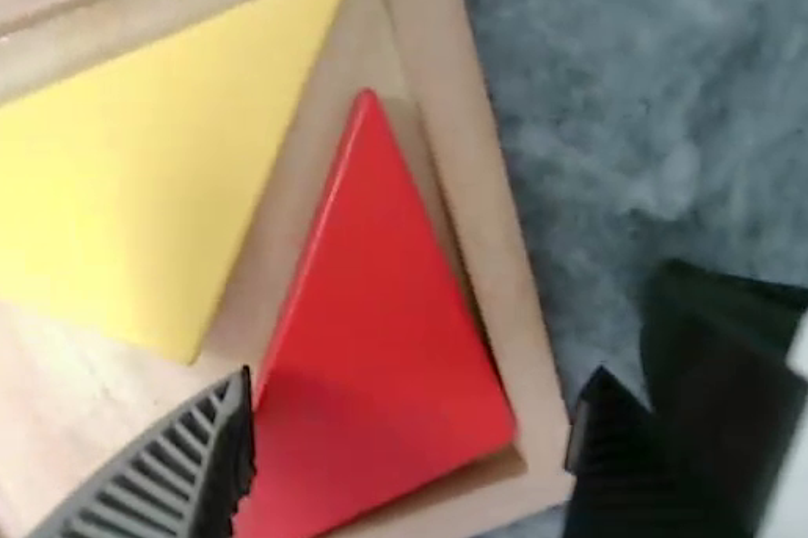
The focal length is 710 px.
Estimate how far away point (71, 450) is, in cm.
13.3
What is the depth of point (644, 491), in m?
0.092
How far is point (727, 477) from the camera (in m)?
0.088
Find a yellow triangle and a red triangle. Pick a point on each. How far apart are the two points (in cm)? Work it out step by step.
Yellow triangle: pixel (94, 201), depth ≈ 11.5 cm
Red triangle: pixel (380, 397), depth ≈ 12.9 cm
Gap across the image ≈ 5.8 cm
Depth gap = 12.9 - 11.5 = 1.4 cm
Total distance = √(gap across the image² + depth gap²) = √(5.8² + 1.4²) = 6.0 cm
